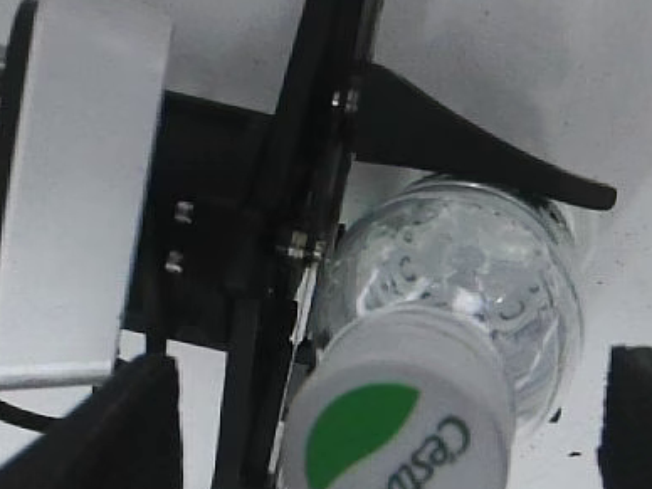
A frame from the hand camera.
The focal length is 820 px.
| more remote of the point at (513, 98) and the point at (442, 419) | the point at (513, 98) |
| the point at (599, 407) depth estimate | 27.5 cm |
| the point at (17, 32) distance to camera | 14.1 cm |
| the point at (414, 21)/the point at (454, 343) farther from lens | the point at (414, 21) |
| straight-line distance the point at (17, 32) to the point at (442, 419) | 9.4 cm |
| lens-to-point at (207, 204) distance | 19.7 cm |
